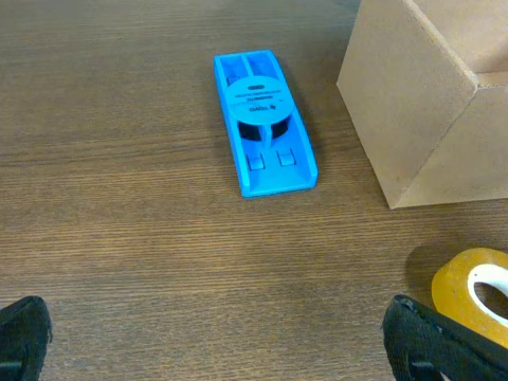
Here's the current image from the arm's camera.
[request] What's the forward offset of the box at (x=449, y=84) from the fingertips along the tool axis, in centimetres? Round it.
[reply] about 10 centimeters
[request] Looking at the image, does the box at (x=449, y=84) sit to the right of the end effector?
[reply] yes
